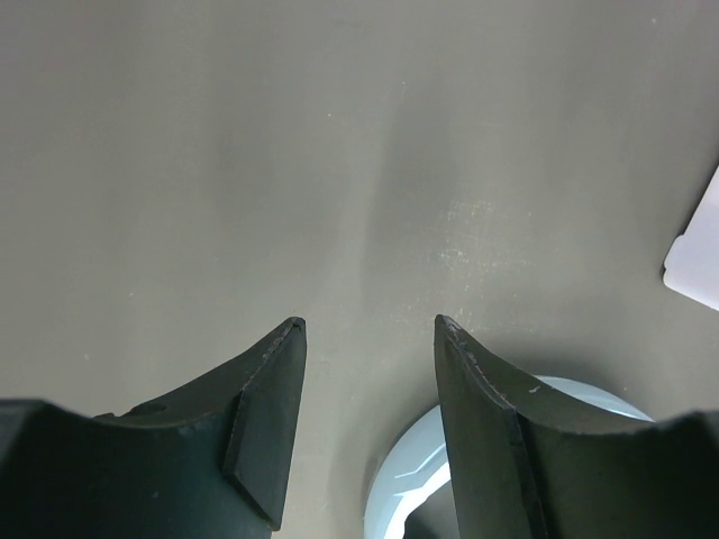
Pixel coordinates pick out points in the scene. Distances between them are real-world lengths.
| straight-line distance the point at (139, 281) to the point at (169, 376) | 5cm |
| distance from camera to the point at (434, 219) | 22cm |
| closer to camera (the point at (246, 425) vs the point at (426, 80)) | The point at (246, 425) |
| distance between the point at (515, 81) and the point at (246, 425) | 19cm |
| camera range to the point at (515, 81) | 20cm |
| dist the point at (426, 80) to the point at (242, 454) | 17cm |
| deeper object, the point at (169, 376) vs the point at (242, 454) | The point at (169, 376) |
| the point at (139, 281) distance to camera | 21cm |
